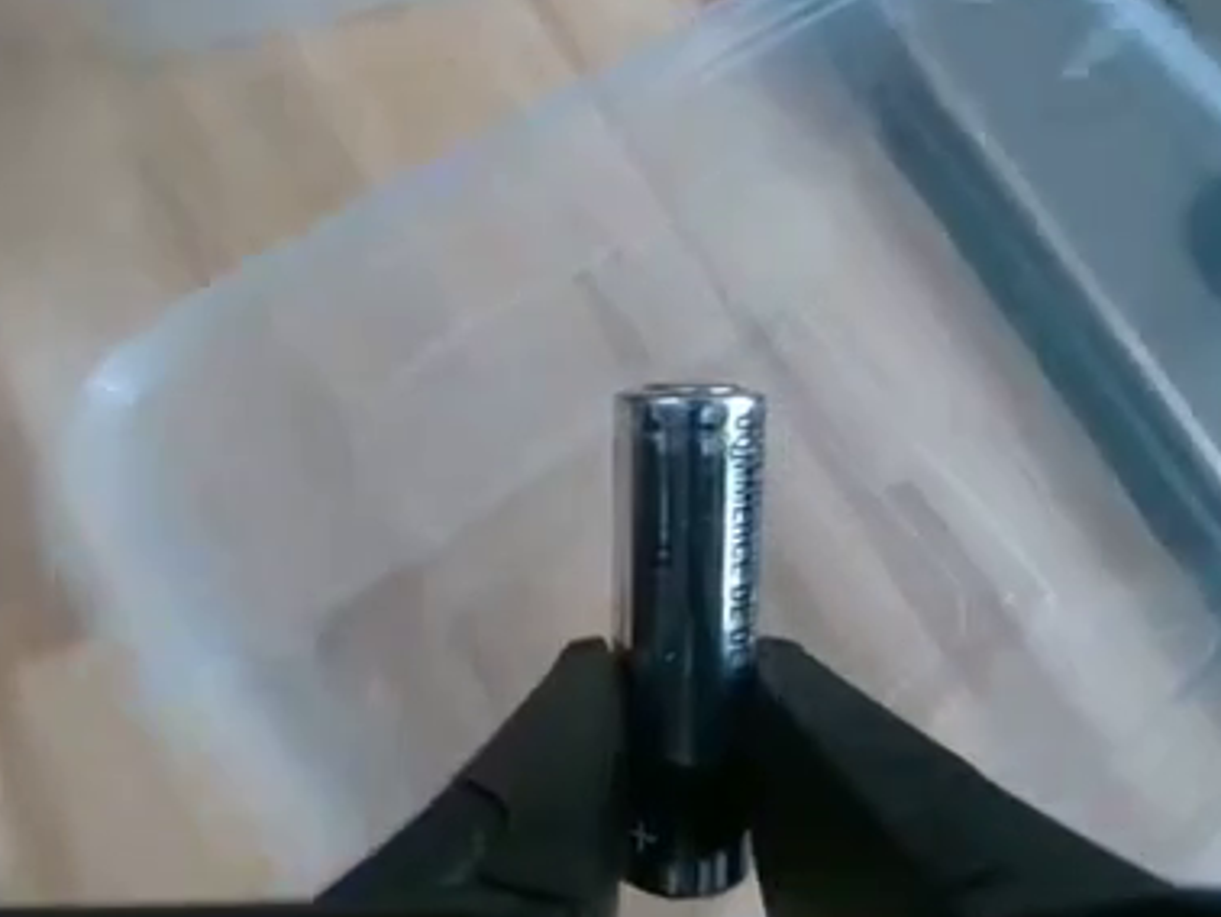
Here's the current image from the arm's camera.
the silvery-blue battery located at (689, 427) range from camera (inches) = 3.7
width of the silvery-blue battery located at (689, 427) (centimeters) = 1.3
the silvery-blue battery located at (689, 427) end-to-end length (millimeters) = 48
